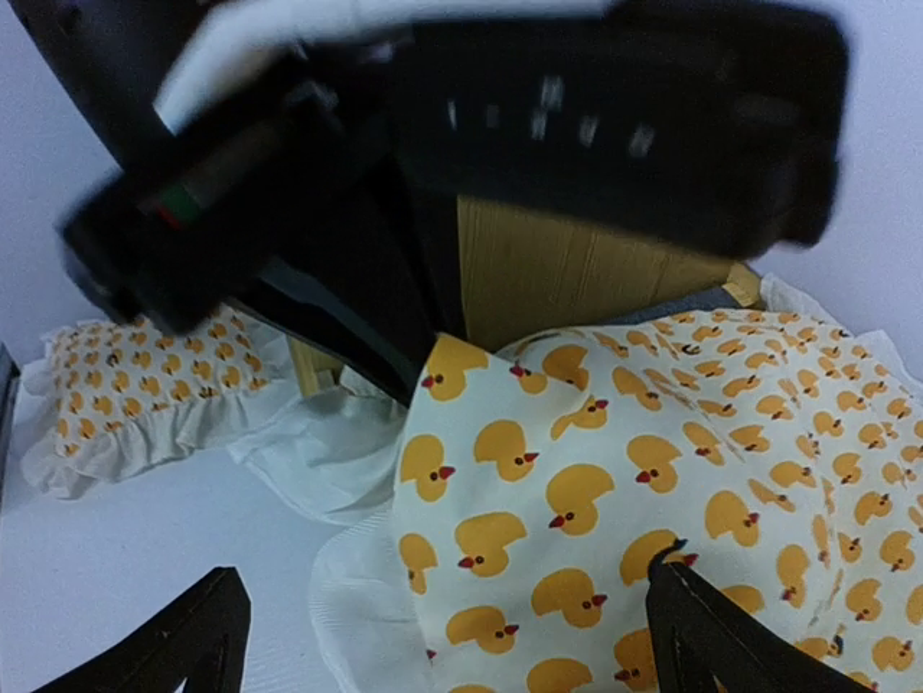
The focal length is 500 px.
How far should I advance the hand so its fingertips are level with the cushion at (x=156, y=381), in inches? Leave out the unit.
9.0
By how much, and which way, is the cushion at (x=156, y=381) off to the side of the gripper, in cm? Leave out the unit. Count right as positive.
-22.1
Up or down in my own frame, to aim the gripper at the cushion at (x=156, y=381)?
down
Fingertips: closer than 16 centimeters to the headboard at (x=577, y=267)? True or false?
false
